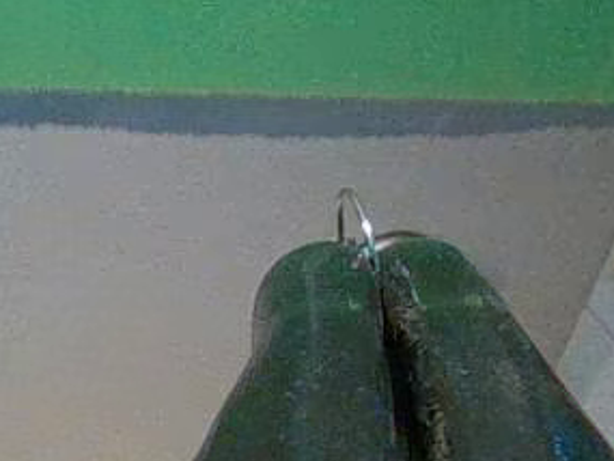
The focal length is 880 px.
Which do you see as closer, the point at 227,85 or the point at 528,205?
the point at 227,85

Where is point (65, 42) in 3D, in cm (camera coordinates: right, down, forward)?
(-11.9, -9.3, 43.0)

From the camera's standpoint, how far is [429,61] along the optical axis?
0.494m

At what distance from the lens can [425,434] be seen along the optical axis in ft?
0.217

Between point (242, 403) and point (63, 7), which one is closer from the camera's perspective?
point (242, 403)

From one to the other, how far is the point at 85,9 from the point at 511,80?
251 millimetres

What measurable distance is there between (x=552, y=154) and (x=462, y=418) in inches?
21.10

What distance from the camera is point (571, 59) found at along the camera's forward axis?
1.706ft

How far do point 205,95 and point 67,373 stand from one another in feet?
0.747

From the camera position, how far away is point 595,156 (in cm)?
58.8

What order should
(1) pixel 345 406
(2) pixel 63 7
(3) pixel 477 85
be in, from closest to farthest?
1. (1) pixel 345 406
2. (2) pixel 63 7
3. (3) pixel 477 85

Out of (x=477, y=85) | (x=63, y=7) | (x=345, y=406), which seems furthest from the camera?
(x=477, y=85)

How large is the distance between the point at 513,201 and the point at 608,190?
7.5 cm

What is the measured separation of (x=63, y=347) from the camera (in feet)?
1.867

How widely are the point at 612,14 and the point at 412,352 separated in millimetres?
482

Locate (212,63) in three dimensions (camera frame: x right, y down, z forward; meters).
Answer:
(-0.050, -0.088, 0.458)

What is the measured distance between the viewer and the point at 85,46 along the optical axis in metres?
0.434

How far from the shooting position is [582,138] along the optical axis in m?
0.573

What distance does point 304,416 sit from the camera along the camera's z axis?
0.063 meters

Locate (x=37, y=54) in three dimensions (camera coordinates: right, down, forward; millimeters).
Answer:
(-134, -87, 430)

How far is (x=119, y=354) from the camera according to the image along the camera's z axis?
1.922ft

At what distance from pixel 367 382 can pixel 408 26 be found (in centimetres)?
42.9
